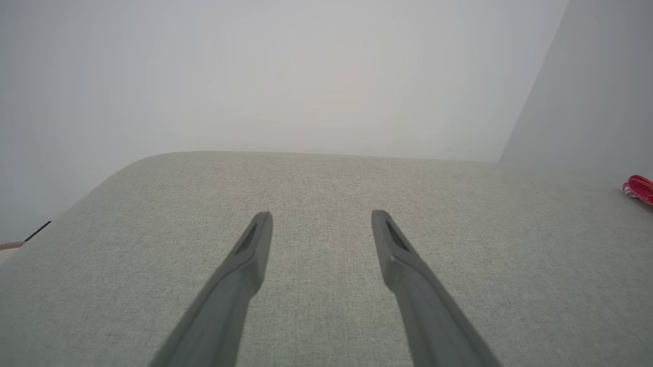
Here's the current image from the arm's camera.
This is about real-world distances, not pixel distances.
- point 452,28 to point 523,121 dist: 12.9 in
- point 164,53 depth estimate: 21.4 in
- line length point 586,242 to point 423,293: 14.1 in
